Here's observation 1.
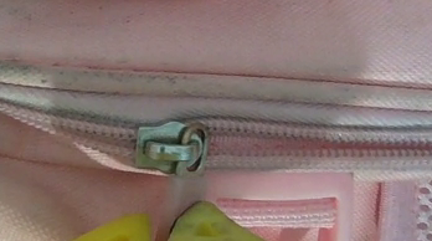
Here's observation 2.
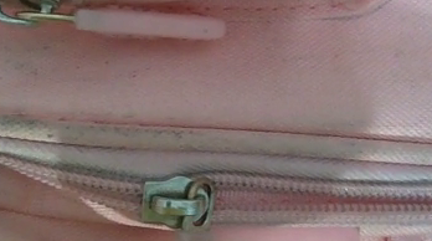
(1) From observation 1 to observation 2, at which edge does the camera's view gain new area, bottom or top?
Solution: top
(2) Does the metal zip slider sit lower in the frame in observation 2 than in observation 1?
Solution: yes
